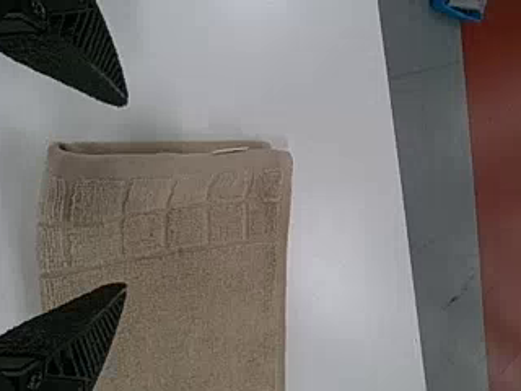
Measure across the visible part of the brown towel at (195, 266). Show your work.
Actual size ≈ 16.6 cm
Edge pixels: (41, 266), (284, 266)
Size in pixels = 284 − 41 = 243 px
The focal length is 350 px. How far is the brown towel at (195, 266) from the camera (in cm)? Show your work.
Distance = focal length × actual size ÷ size in pixels = 350 × 16.6 ÷ 243 = 23.9 cm
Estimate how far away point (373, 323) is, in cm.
37.1
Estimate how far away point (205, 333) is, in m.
0.261
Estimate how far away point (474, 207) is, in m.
1.972
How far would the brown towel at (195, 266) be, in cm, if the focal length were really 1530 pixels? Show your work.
Distance = focal length × actual size ÷ size in pixels = 1530 × 16.6 ÷ 243 = 104.5 cm
